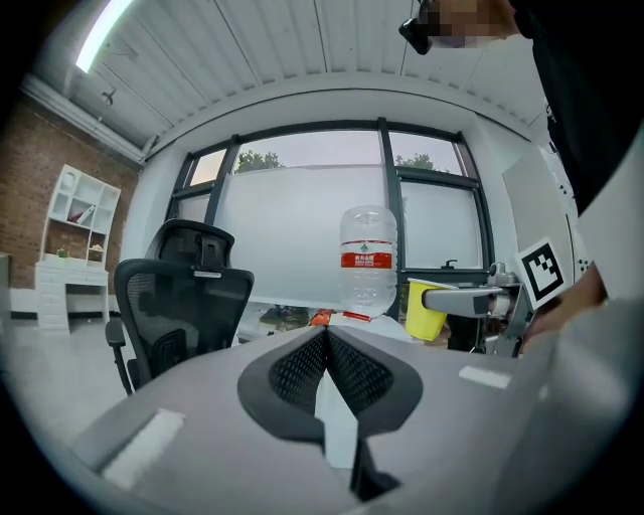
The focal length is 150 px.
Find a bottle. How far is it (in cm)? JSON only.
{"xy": [368, 261], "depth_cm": 51.2}
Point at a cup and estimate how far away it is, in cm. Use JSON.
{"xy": [424, 312], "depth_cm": 17.6}
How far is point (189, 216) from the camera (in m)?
1.369
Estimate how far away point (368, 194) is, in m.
1.129
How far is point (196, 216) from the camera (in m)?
1.350
